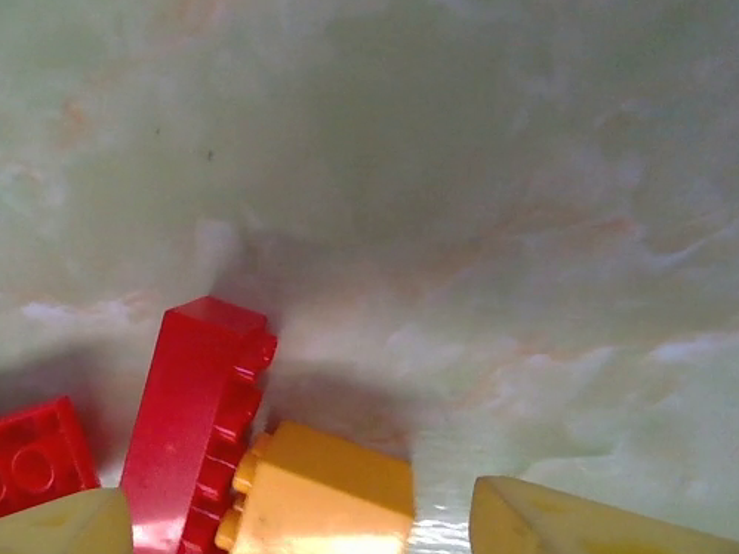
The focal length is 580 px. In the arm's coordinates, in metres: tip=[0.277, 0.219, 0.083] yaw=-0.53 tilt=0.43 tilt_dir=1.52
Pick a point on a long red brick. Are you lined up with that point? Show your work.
Long red brick: at (199, 418)
Where the gripper would land: (349, 399)
Offset right in the image: about -0.032 m
Offset up in the image: about 0.003 m
Image right, in the arm's axes = (cos(yaw), sin(yaw)) = (cos(-0.53), sin(-0.53)) = (0.863, -0.506)
Image up, in the arm's axes = (-sin(yaw), cos(yaw)) = (0.506, 0.863)
Move = offset right * image right + offset up * image up = -0.032 * (0.863, -0.506) + 0.003 * (0.506, 0.863) = (-0.026, 0.019) m
New position = tip + move = (0.277, 0.219) + (-0.026, 0.019) = (0.251, 0.238) m
Distance to move = sqrt((-0.026)^2 + 0.019^2) = 0.032 m
Lined up (within 0.02 m)? 0.032 >= 0.02, so no
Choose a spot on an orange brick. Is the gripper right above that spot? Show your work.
Orange brick: at (317, 528)
Where the gripper would land: (349, 399)
Offset right in the image: about -0.004 m
Offset up in the image: about -0.022 m
Image right, in the arm's axes = (cos(yaw), sin(yaw)) = (cos(-0.53), sin(-0.53)) = (0.863, -0.506)
Image up, in the arm's axes = (-sin(yaw), cos(yaw)) = (0.506, 0.863)
Move = offset right * image right + offset up * image up = -0.004 * (0.863, -0.506) + (-0.022) * (0.506, 0.863) = (-0.015, -0.017) m
New position = tip + move = (0.277, 0.219) + (-0.015, -0.017) = (0.262, 0.202) m
Distance to move = sqrt((-0.015)^2 + (-0.017)^2) = 0.023 m
Lined up (within 0.02 m)? 0.023 >= 0.02, so no
